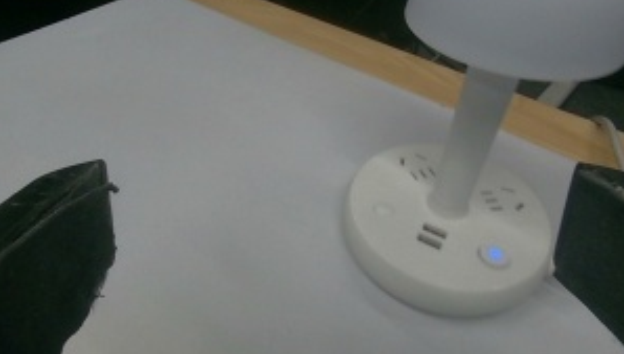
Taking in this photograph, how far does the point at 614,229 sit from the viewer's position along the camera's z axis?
0.257ft

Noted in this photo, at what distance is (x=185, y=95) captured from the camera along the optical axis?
0.39 meters

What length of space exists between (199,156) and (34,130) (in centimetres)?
13.9

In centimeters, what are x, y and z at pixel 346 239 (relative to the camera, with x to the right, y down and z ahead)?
(2.0, 3.8, 27.9)

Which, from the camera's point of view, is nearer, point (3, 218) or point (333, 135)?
point (3, 218)

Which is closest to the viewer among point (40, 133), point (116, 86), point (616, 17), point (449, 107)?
point (616, 17)

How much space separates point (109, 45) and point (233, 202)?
262mm

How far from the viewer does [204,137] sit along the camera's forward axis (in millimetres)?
354

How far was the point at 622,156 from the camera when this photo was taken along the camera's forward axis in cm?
35.2

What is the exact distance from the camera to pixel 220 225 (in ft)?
0.96

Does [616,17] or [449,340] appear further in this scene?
[449,340]

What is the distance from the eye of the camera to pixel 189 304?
0.822 ft

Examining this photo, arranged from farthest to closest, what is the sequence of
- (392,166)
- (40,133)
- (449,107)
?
(449,107) → (40,133) → (392,166)

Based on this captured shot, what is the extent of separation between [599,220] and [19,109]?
41.6cm

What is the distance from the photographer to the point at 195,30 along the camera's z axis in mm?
482

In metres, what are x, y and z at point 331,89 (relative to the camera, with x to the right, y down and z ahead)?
(0.017, -0.080, 0.411)

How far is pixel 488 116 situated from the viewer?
8.56 inches

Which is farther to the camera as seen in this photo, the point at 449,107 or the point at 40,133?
the point at 449,107

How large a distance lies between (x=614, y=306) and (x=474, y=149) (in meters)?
0.16

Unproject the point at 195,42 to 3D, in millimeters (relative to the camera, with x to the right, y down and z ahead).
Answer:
(-122, -140, 462)

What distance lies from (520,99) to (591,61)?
0.30m

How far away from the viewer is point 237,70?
1.402ft

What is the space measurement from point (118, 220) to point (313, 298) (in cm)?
13.5
